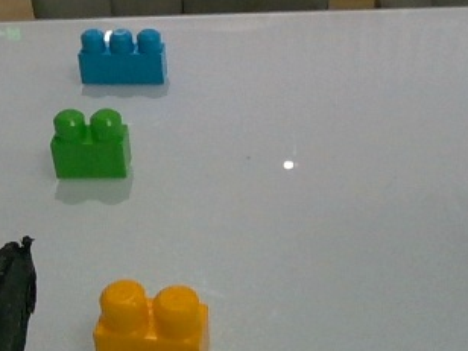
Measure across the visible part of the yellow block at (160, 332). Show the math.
Physical size ≈ 6.5 cm
Opposite edges: (96, 325), (207, 338)
Apparent size = √((207 - 96)² + (338 - 325)²) = 112 px
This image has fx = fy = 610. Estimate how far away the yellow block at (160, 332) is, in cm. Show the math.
Depth = focal length · physical size / apparent size = 610 · 6.5 / 112 = 35.4 cm
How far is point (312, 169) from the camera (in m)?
0.554
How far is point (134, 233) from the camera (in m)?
0.486
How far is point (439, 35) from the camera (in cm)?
81.0
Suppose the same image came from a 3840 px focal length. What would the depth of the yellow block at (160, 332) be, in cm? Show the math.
Depth = focal length · physical size / apparent size = 3840 · 6.5 / 112 = 222.9 cm
